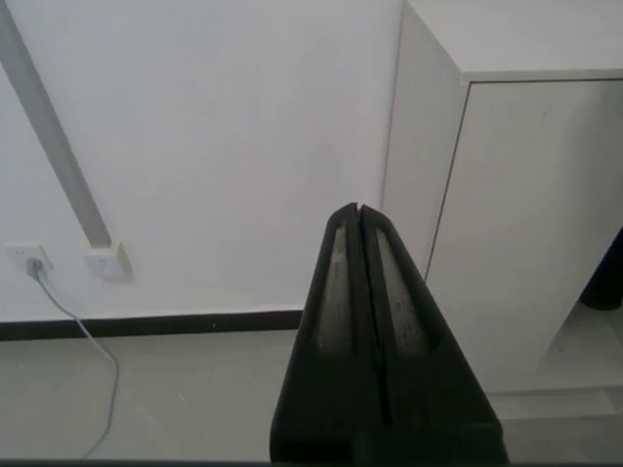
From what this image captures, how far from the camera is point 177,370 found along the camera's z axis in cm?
105.0

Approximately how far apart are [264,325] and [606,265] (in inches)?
29.66

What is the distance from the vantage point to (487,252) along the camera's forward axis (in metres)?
0.561

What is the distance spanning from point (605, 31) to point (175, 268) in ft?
2.794

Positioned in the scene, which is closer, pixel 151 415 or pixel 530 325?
pixel 530 325

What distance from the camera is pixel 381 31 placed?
657 mm

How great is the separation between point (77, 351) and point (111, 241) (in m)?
0.369

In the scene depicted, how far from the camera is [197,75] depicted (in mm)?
692

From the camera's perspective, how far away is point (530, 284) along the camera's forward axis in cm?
61.9

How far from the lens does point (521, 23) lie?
0.494 metres

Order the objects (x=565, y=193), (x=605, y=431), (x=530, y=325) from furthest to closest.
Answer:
(x=605, y=431), (x=530, y=325), (x=565, y=193)

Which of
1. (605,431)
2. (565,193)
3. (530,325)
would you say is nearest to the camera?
(565,193)

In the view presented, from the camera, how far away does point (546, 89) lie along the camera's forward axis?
0.411 m

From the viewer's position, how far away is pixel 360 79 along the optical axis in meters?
0.705

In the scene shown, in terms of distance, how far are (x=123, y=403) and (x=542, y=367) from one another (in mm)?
916

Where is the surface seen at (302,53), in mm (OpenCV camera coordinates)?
(-13, -277, 677)

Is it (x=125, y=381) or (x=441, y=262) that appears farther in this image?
(x=125, y=381)

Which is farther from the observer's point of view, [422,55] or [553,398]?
[553,398]

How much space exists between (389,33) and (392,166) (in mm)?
210

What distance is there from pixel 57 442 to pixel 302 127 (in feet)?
2.764

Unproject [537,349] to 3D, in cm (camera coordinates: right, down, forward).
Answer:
(39.3, 20.2, 74.8)

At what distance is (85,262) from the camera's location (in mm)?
951

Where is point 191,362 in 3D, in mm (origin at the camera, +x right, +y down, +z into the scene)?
(-292, 313, 1066)
